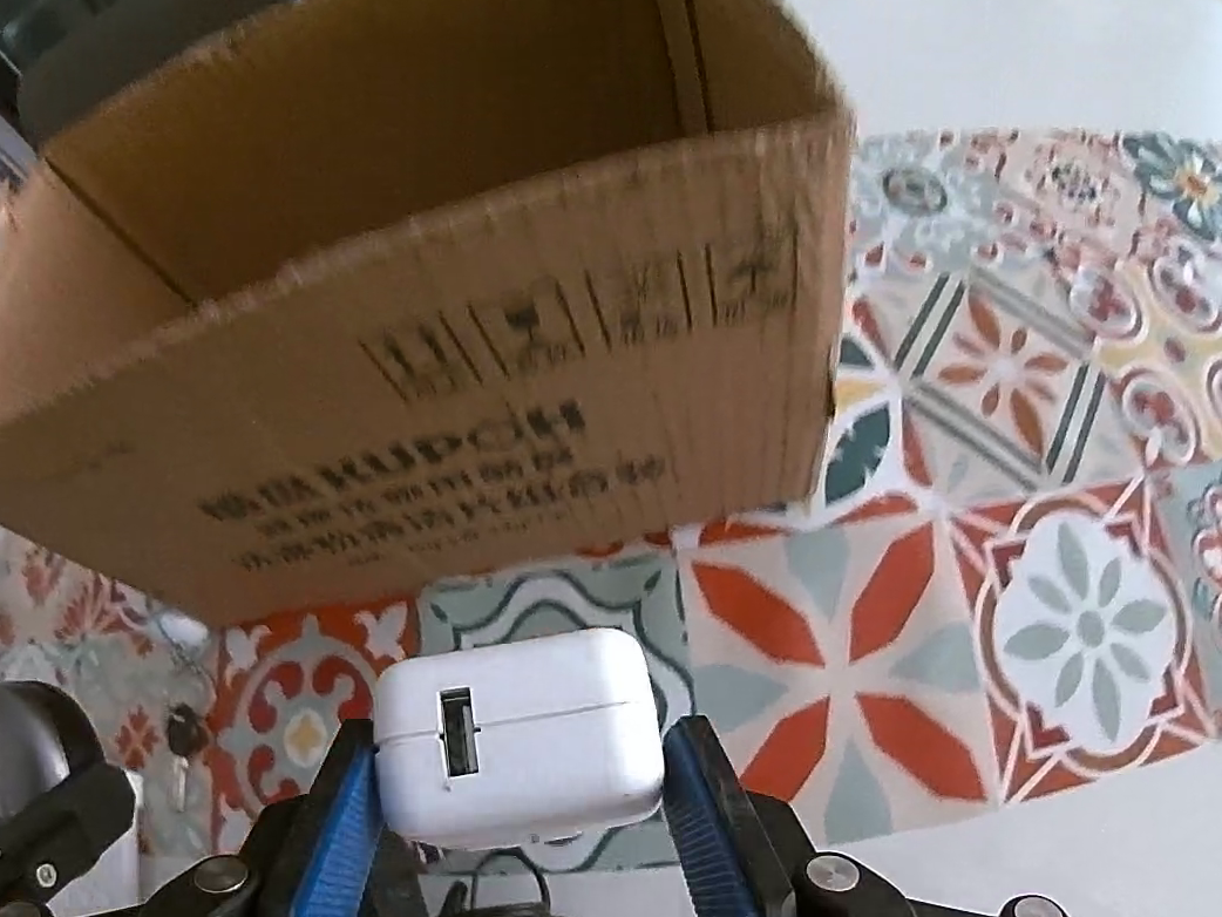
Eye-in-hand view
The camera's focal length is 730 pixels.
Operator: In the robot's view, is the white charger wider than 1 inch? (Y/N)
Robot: Y
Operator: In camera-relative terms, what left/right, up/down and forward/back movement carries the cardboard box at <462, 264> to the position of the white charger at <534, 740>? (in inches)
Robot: 0.5 inches to the right, 2.9 inches down and 0.3 inches back
